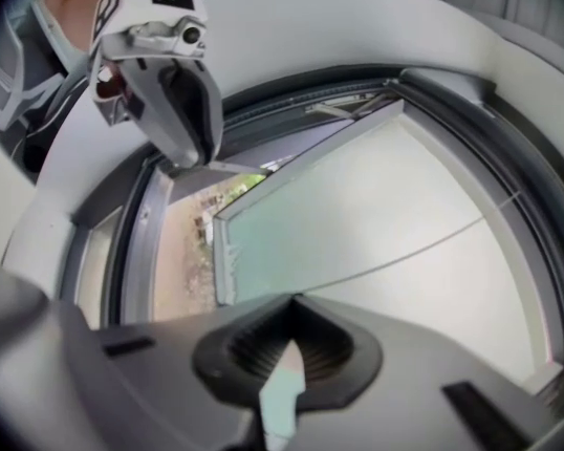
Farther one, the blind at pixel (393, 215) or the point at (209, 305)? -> The point at (209, 305)
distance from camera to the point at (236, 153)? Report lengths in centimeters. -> 44.5 centimeters
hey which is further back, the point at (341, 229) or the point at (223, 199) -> The point at (223, 199)
